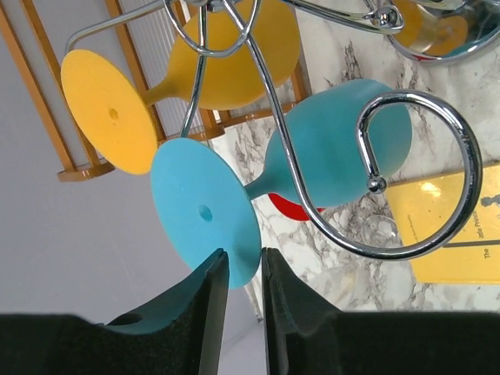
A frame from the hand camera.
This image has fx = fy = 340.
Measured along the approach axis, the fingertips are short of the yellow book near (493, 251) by 13.6 centimeters.
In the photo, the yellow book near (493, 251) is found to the right of the gripper.
